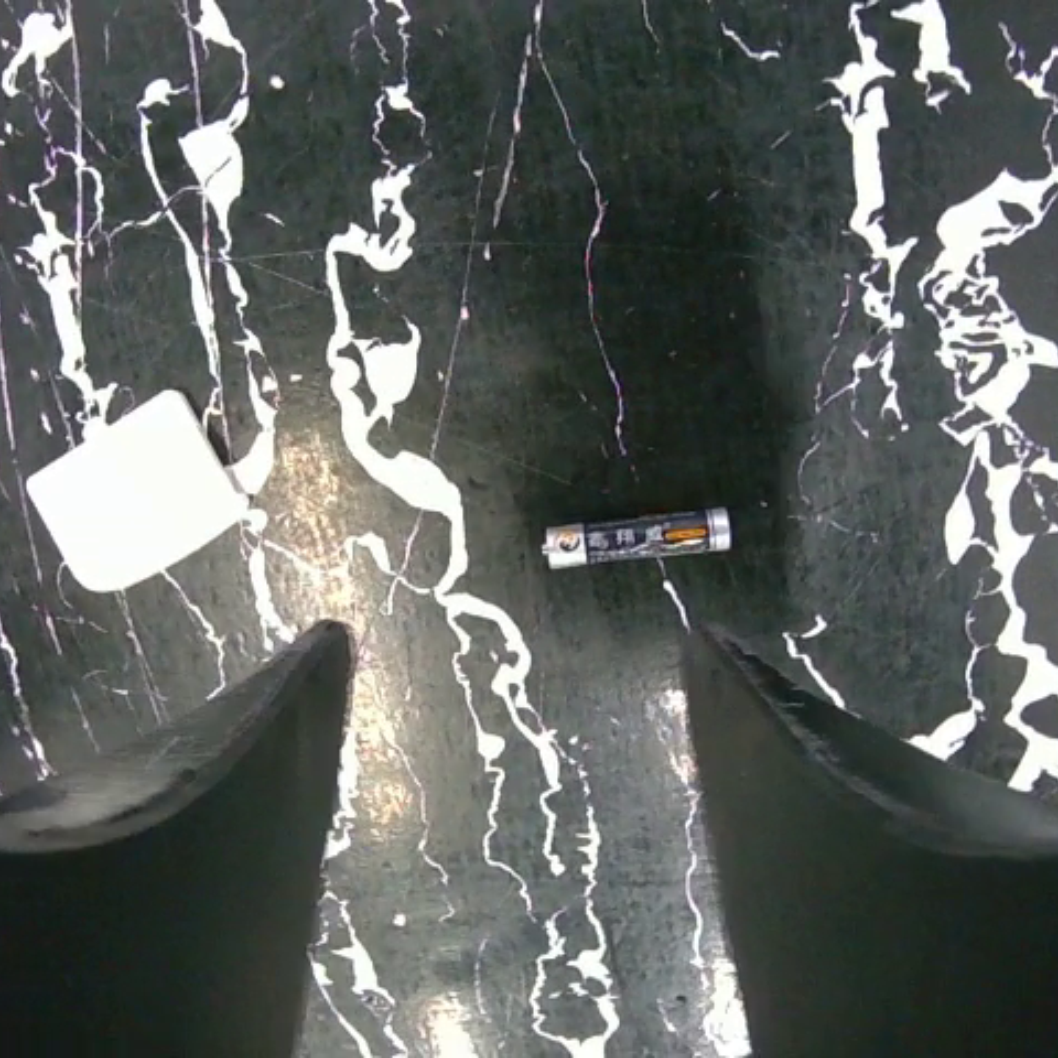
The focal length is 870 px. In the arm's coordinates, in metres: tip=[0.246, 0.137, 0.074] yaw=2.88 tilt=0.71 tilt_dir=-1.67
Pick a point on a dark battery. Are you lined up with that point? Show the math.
Dark battery: at (638, 536)
Where the gripper would land, going straight down: (560, 572)
Gap right in the image ≈ 0.018 m
Gap up in the image ≈ 0.010 m
Image right, in the arm's axes = (cos(yaw), sin(yaw)) = (cos(2.88), sin(2.88)) = (-0.966, 0.259)
Image up, in the arm's axes = (-sin(yaw), cos(yaw)) = (-0.259, -0.966)
Move = gap right * image right + gap up * image up = 0.018 * (-0.966, 0.259) + 0.010 * (-0.259, -0.966) = (-0.020, -0.005) m
Goal = tip + move = (0.246, 0.137) + (-0.020, -0.005) = (0.226, 0.132) m
Length of the move = sqrt((-0.020)^2 + (-0.005)^2) = 0.021 m
Lined up (within 0.02 m)? 0.021 >= 0.02, so no
